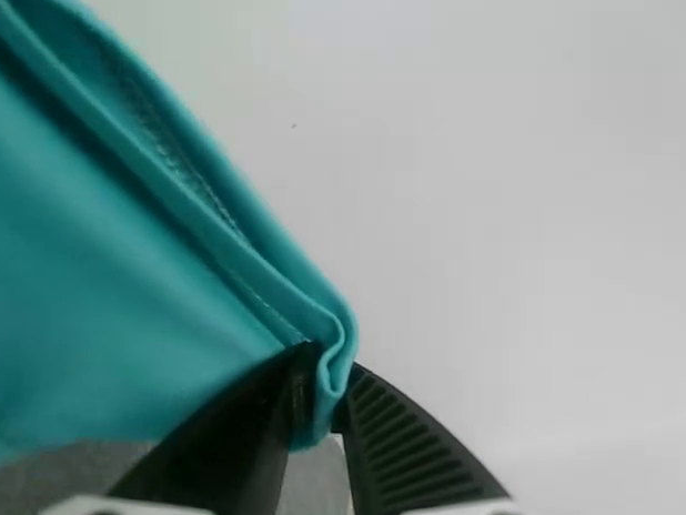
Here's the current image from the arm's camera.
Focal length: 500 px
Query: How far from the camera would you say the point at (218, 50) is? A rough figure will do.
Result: around 0.35 meters
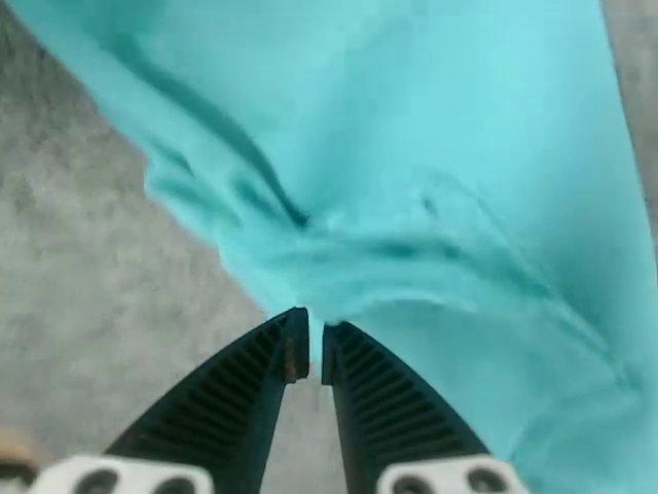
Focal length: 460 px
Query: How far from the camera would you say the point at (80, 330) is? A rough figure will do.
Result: around 0.18 meters
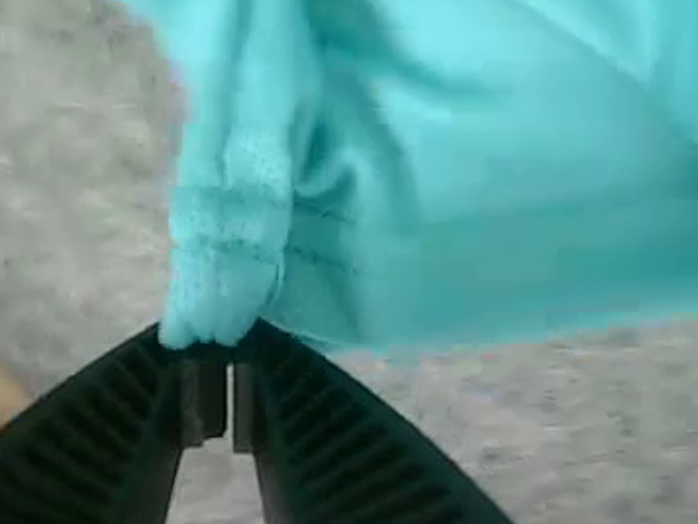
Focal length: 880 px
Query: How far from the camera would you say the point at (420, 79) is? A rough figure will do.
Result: around 0.14 meters
